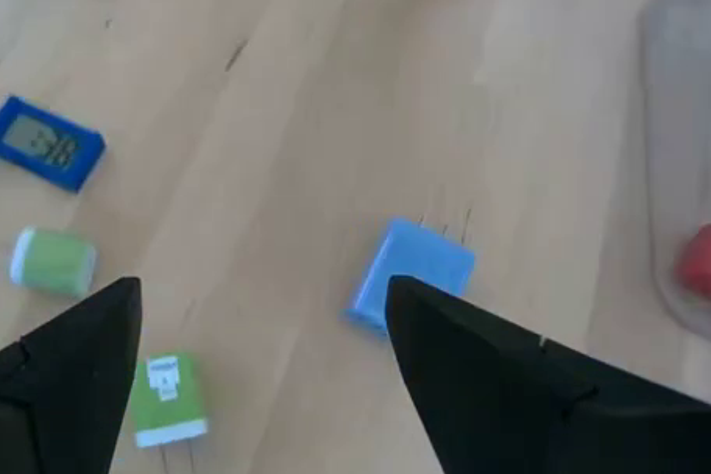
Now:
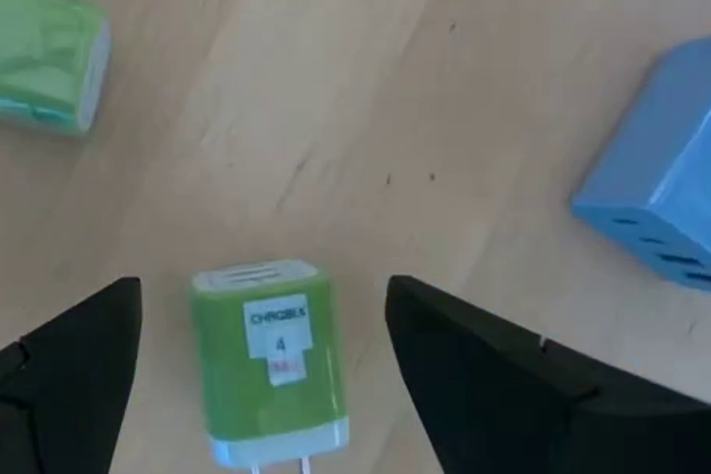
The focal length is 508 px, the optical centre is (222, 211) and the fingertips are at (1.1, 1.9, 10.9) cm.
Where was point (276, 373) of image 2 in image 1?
[163, 395]
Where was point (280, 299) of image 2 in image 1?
[163, 358]
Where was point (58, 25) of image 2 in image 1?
[72, 252]
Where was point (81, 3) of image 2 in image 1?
[82, 240]
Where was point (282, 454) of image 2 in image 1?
[170, 437]
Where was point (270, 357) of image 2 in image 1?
[160, 387]
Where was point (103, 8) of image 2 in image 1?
[92, 241]
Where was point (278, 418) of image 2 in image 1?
[165, 418]
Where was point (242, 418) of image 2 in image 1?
[146, 418]
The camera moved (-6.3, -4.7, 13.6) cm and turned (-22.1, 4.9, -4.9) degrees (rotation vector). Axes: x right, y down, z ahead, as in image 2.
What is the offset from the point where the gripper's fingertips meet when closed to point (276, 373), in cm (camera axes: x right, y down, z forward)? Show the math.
Same point in image 1: (163, 395)
Lens distortion: small
Corrected for the turn = (163, 395) rotated by (22.1, -4.9, 4.9) degrees = (116, 186)
Shift in y = 186 - 373 = -187 px
Pixels from centre = 186 - 211 = -25 px
Depth = (focal length * move down - pixels from centre * move ahead) / shift = (508 * (-4.7) - (-25) * 13.6) / (-187) = (-2387.6 - (-340)) / (-187) = -2047.6 / (-187) = 10.9 cm
Right of the camera = (x - centre x) * depth / focal length = (276 - 222) * 10.9 / 508 = 1.2 cm
Down from the camera = (y - centre y) * depth / focal length = (373 - 211) * 10.9 / 508 = 3.5 cm
From the fingertips = (right, down, depth) - fingertips = (1.2, 3.5, 10.9) - (1.1, 1.9, 10.9) = (0.1, 1.6, 0.0) cm
Between the fingers? maybe
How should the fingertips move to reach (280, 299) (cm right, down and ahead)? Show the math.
Same point in image 1: (163, 358)
Lens distortion: small
Corrected for the turn = (163, 358) rotated by (22.1, -4.9, 4.9) degrees = (117, 151)
Shift in x = 117 - 280 = -163 px
Pixels from centre = 117 - 222 = -105 px
Depth = (focal length * move right - pixels from centre * move ahead) / shift = (508 * (-6.3) - (-105) * 13.6) / (-163) = (-3200.4 - (-1428)) / (-163) = -1772.4 / (-163) = 10.9 cm
Right of the camera = (x - centre x) * depth / focal length = (280 - 222) * 10.9 / 508 = 1.2 cm
Down from the camera = (y - centre y) * depth / focal length = (299 - 211) * 10.9 / 508 = 1.9 cm
From the fingertips = (right, down, depth) - fingertips = (1.2, 1.9, 10.9) - (1.1, 1.9, 10.9) = (0.1, 0.0, 0.0) cm
Between the fingers? yes
